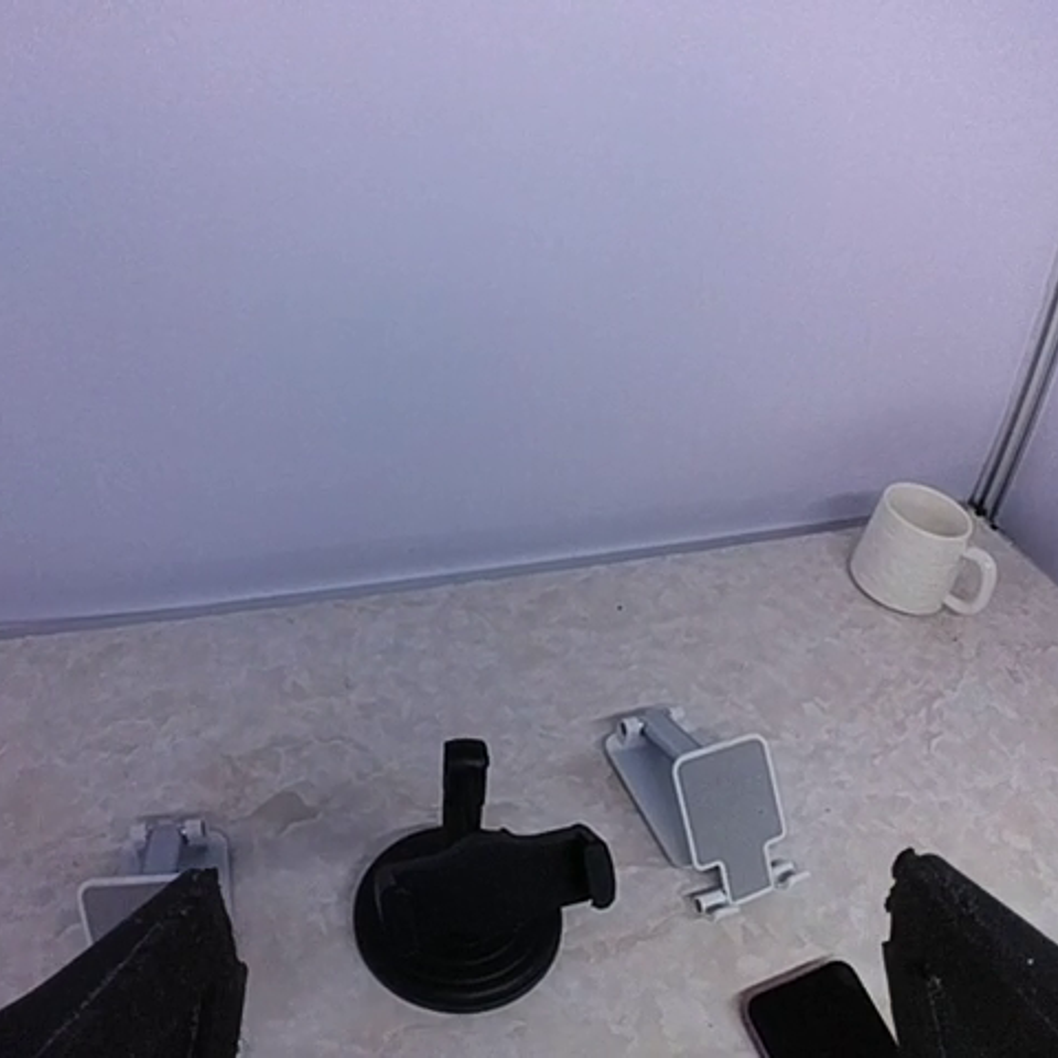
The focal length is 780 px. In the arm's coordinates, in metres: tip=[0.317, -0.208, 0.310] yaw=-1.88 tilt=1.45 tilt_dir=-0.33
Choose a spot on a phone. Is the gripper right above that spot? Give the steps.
Phone: at (816, 1012)
Spot straight below the gripper: below the picture
Offset right in the picture ~ 0.178 m
Offset up in the picture ~ 0.096 m
Picture right, in the arm's axes = (cos(yaw), sin(yaw)) = (cos(-1.88), sin(-1.88)) = (-0.304, -0.953)
Picture up, in the arm's axes = (-sin(yaw), cos(yaw)) = (0.953, -0.304)
Move = offset right * picture right + offset up * picture up = 0.178 * (-0.304, -0.953) + 0.096 * (0.953, -0.304) = (0.037, -0.199) m
New position = tip + move = (0.317, -0.208) + (0.037, -0.199) = (0.354, -0.407) m
Length of the move = sqrt(0.037**2 + (-0.199)**2) = 0.202 m
Lined up (within 0.02 m)? 0.202 >= 0.02, so no
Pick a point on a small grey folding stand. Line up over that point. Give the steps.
Small grey folding stand: at (708, 799)
Spot straight below the gripper: below the picture
Offset right in the picture ~ 0.121 m
Offset up in the picture ~ 0.214 m
Picture right, in the arm's axes = (cos(yaw), sin(yaw)) = (cos(-1.88), sin(-1.88)) = (-0.304, -0.953)
Picture up, in the arm's axes = (-sin(yaw), cos(yaw)) = (0.953, -0.304)
Move = offset right * picture right + offset up * picture up = 0.121 * (-0.304, -0.953) + 0.214 * (0.953, -0.304) = (0.167, -0.180) m
New position = tip + move = (0.317, -0.208) + (0.167, -0.180) = (0.484, -0.388) m
Length of the move = sqrt(0.167**2 + (-0.180)**2) = 0.246 m
Already lined up (within 0.02 m)? 0.246 >= 0.02, so no
